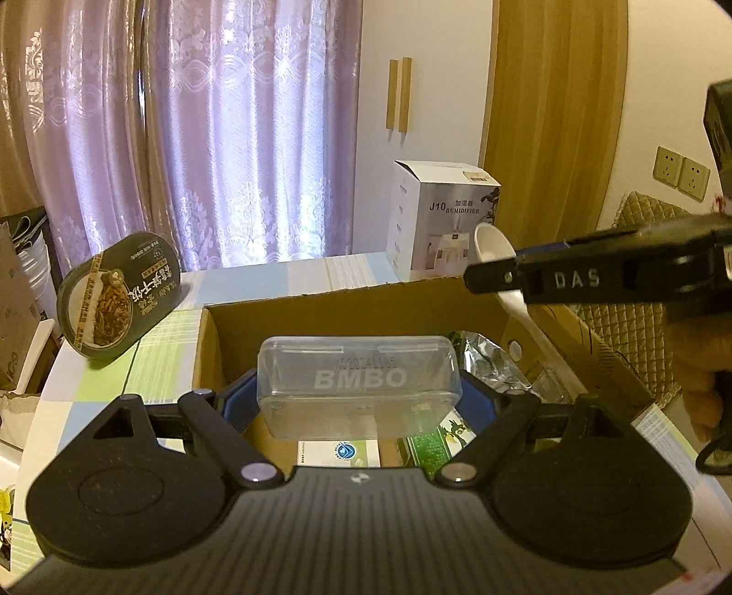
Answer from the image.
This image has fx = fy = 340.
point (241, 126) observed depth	116.4 cm
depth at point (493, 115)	56.3 cm
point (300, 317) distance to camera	30.1 cm
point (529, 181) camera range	67.6 cm
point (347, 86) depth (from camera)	118.7 cm
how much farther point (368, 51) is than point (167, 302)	56.4 cm
